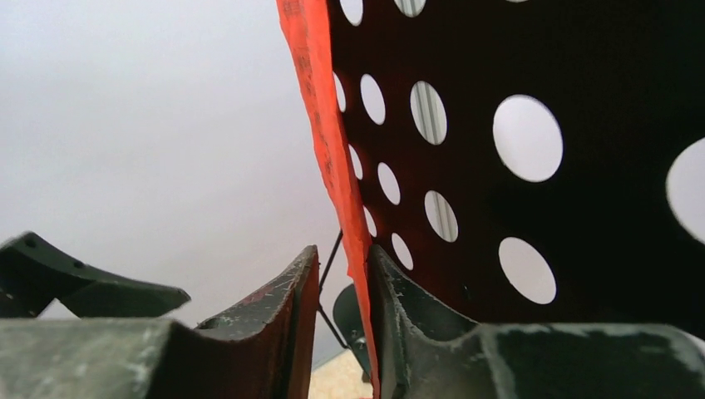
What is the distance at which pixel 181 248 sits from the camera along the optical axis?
665mm

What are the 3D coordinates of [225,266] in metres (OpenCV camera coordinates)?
(-0.252, 0.128, 0.713)

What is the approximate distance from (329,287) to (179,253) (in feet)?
1.099

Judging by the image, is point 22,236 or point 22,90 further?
point 22,90

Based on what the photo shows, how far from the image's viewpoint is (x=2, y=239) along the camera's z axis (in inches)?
21.30

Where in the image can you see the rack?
(582, 250)

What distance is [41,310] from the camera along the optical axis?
243 mm

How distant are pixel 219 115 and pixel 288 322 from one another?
2.025ft

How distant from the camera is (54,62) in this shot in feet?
1.667

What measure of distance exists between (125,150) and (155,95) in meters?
0.103

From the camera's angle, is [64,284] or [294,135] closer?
[64,284]

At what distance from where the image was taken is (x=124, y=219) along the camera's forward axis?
606 mm

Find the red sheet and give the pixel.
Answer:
(320, 100)

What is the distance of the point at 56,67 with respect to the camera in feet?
1.676

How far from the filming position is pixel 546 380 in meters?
0.031

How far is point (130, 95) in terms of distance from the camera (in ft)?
1.831

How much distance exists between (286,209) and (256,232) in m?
0.074

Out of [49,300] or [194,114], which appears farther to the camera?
[194,114]

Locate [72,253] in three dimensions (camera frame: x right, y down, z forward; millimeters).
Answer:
(-463, 84, 587)
